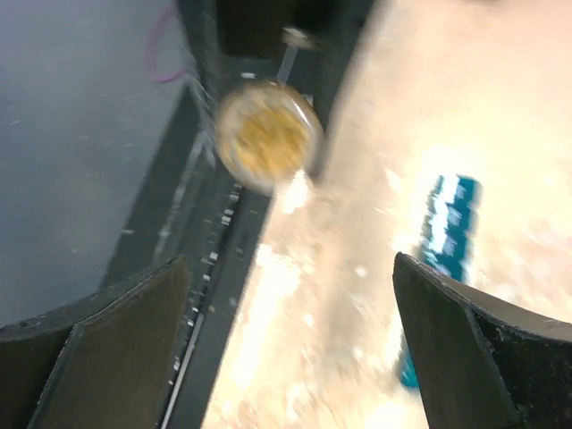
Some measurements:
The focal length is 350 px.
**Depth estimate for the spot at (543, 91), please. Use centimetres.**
The spot at (543, 91) sits 37.5 centimetres from the camera.

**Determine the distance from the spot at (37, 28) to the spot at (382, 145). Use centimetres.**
The spot at (382, 145) lies at a distance from the spot at (37, 28) of about 50.3 centimetres.

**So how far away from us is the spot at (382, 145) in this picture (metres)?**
The spot at (382, 145) has a depth from the camera of 0.383 metres.

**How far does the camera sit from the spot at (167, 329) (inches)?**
The camera is separated from the spot at (167, 329) by 4.9 inches.

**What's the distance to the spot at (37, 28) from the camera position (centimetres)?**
The distance from the camera to the spot at (37, 28) is 48.7 centimetres.

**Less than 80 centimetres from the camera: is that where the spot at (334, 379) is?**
Yes.

